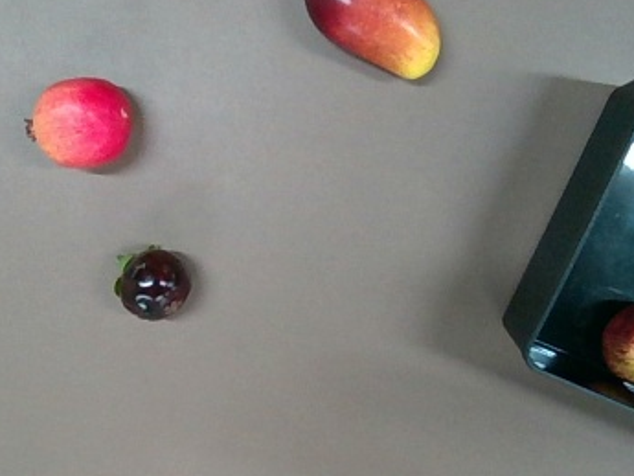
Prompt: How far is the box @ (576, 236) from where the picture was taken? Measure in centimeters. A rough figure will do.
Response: ~55 cm

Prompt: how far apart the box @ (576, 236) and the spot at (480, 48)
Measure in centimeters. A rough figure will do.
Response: ~18 cm

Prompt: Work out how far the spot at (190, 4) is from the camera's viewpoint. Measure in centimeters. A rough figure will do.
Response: ~60 cm

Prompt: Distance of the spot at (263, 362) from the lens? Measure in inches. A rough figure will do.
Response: ~25 in

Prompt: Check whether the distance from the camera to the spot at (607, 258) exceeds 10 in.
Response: Yep

